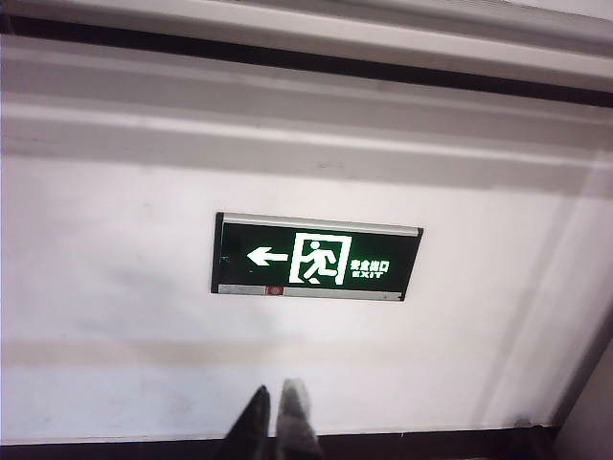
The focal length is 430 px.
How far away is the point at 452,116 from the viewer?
0.73 metres

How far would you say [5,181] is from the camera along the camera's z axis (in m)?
0.67

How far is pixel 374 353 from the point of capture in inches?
38.00

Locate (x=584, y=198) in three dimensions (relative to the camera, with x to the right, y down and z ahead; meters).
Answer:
(0.531, -0.058, 0.853)

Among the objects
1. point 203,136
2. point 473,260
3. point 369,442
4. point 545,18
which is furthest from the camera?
point 369,442

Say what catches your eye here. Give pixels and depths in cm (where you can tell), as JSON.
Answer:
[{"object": "dark baseboard", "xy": [431, 448]}, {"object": "exit sign", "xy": [316, 256], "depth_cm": 81.0}]

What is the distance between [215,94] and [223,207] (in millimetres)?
187

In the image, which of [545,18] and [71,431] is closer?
[545,18]

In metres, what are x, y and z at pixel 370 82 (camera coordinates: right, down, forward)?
(0.091, -0.228, 0.685)

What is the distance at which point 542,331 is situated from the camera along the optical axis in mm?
1016

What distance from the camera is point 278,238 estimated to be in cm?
77.9

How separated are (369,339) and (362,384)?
0.447 ft

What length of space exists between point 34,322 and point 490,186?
2.858ft

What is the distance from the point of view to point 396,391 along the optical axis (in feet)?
3.40

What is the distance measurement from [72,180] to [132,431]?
589mm

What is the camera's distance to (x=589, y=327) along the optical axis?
1.04 meters

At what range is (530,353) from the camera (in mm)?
1046

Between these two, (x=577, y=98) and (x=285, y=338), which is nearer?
(x=577, y=98)
